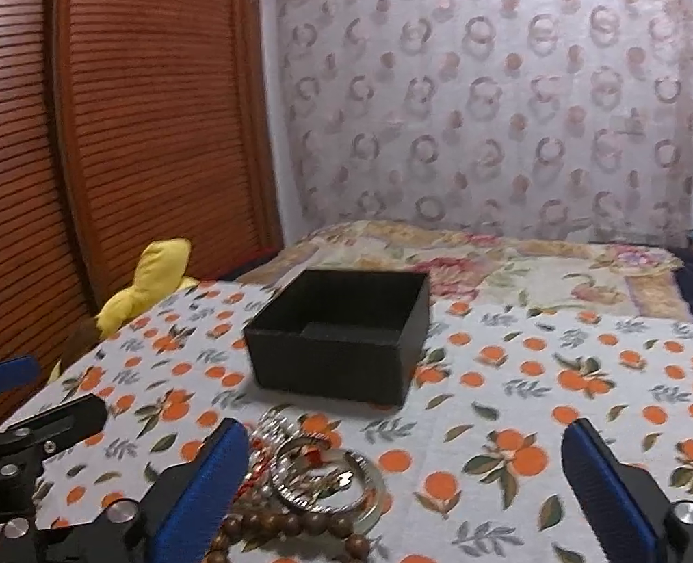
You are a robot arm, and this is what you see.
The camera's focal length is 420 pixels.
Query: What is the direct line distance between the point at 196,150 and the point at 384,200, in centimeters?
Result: Approximately 131.7 cm.
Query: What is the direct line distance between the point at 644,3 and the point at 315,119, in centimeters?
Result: Approximately 189.6 cm.
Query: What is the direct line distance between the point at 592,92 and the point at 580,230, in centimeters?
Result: Approximately 73.5 cm.
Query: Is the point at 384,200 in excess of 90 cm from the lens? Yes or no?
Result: Yes.
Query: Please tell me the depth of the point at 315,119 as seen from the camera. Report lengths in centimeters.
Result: Approximately 227.1 cm.
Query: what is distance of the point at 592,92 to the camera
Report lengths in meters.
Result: Approximately 1.657 m.
